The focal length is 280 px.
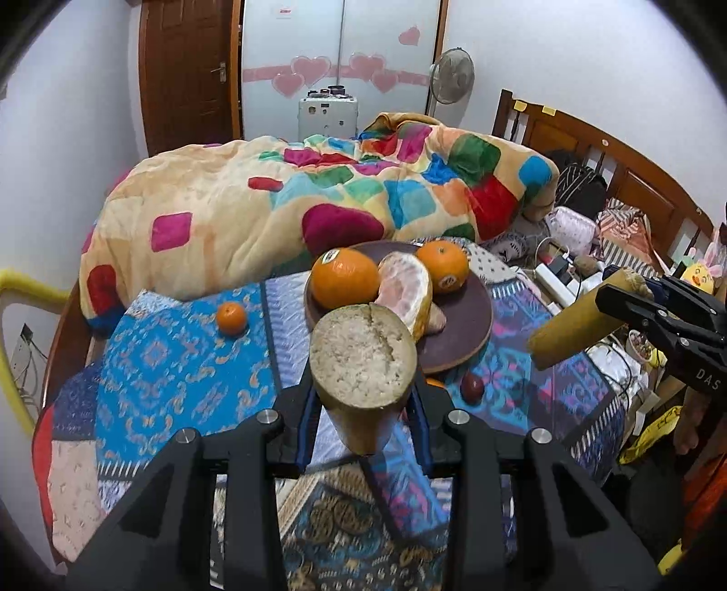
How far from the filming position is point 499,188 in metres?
0.604

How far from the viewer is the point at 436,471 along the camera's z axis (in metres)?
0.064

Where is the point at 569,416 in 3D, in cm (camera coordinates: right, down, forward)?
(19.8, 11.9, 19.8)

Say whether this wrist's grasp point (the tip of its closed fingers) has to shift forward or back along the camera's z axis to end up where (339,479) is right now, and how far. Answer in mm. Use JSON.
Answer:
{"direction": "forward", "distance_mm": 35}

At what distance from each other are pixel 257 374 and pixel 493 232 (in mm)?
616

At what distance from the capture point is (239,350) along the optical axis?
246mm

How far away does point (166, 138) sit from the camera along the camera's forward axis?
1.736 m

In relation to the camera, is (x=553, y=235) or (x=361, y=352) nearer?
(x=361, y=352)

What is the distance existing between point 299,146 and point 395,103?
1.366m

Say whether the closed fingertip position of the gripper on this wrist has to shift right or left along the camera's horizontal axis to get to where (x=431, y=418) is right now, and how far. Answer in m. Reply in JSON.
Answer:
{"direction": "right", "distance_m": 0.021}

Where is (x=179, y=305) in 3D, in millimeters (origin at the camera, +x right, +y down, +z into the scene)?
(-219, 14, 277)

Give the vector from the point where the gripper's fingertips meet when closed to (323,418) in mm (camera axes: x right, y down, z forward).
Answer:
(-32, 62, 71)

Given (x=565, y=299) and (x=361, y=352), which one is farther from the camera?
(x=565, y=299)

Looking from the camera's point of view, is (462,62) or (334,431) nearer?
(334,431)

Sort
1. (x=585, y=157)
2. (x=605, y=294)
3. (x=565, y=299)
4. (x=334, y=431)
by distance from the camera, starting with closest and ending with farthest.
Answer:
(x=605, y=294) → (x=334, y=431) → (x=565, y=299) → (x=585, y=157)

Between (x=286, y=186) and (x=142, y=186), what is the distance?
0.367 m

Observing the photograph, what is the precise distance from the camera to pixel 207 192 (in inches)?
20.34

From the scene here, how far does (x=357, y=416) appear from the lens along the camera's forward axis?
7.8 cm

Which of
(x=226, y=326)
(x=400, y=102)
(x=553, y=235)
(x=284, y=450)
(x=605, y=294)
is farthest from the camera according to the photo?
(x=400, y=102)

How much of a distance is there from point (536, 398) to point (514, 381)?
29mm

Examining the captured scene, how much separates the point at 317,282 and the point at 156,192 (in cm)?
52.9

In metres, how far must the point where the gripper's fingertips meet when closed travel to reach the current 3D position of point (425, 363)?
0.110

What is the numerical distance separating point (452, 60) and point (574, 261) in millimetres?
1432

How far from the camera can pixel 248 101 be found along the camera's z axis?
1.459m

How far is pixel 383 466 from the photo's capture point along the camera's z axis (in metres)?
0.175

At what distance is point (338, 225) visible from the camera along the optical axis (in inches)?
18.14

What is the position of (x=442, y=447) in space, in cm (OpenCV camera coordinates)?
(2.2, 4.3, 6.8)
